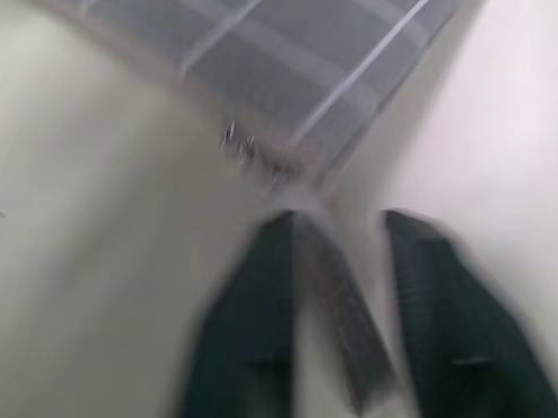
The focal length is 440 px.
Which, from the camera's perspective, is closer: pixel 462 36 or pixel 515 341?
pixel 515 341

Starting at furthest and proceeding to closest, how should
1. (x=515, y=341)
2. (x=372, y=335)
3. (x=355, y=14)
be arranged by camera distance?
(x=355, y=14)
(x=372, y=335)
(x=515, y=341)

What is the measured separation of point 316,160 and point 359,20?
4.8 centimetres

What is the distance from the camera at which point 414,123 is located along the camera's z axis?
14.0 cm

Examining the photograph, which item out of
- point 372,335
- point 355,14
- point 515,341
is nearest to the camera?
point 515,341

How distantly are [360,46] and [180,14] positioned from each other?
0.05m

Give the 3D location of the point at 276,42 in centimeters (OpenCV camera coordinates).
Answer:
(-0.1, -4.4, 11.3)

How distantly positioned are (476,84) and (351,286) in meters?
0.09

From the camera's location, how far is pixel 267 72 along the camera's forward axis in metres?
0.11

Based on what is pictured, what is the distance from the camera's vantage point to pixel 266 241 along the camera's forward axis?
0.08 meters

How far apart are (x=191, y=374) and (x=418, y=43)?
0.341ft

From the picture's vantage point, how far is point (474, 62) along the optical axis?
14.8 centimetres

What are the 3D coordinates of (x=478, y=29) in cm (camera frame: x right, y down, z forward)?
(7.3, -6.5, 15.4)

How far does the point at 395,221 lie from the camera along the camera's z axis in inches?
3.36

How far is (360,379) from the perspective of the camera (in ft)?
0.28

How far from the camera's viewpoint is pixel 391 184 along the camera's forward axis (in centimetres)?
13.1

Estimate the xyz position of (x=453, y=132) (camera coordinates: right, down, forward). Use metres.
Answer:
(0.055, -0.024, 0.137)

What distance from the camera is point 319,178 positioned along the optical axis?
0.340 feet

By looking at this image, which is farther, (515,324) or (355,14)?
(355,14)

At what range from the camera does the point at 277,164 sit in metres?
0.11

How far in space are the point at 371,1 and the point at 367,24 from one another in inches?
0.41

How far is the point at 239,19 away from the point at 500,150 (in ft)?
0.28

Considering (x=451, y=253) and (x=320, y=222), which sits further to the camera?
(x=320, y=222)
